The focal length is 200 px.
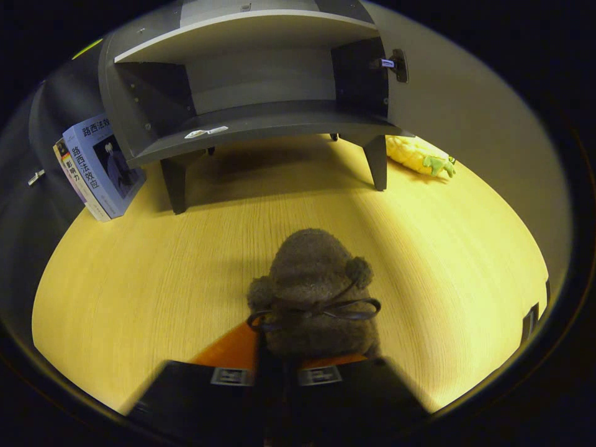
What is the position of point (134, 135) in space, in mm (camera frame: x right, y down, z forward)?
(-227, -150, 193)

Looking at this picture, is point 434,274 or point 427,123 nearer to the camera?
point 427,123

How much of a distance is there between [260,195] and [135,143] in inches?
8.82

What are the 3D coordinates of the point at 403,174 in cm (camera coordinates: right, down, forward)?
(21.3, -11.4, 36.1)

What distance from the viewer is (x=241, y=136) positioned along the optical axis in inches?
8.59

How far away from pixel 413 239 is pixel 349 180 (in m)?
0.17

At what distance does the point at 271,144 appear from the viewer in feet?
1.68

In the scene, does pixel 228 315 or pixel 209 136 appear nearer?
pixel 228 315

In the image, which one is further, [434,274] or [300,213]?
[300,213]

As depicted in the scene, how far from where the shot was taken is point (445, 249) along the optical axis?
22.2 cm

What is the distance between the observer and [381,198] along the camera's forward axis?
30.3 centimetres

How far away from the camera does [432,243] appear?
0.23 metres

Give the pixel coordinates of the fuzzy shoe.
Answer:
(313, 292)

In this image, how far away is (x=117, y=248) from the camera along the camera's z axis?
0.24m

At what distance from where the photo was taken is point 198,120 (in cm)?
32.3

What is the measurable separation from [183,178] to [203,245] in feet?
0.51

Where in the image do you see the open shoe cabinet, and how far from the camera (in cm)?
(248, 80), 36.3 cm

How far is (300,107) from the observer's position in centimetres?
31.7

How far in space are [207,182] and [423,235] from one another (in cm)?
39.6
